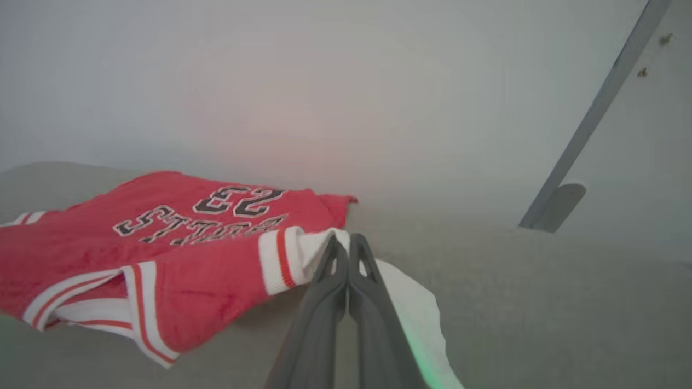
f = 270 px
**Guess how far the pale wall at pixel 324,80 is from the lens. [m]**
0.328 m

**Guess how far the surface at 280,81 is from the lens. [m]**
0.339 m

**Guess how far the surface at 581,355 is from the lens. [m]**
0.188 m

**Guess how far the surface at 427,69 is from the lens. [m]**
0.299 m

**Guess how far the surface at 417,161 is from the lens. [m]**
0.391 m

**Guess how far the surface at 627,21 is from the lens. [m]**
0.238 m

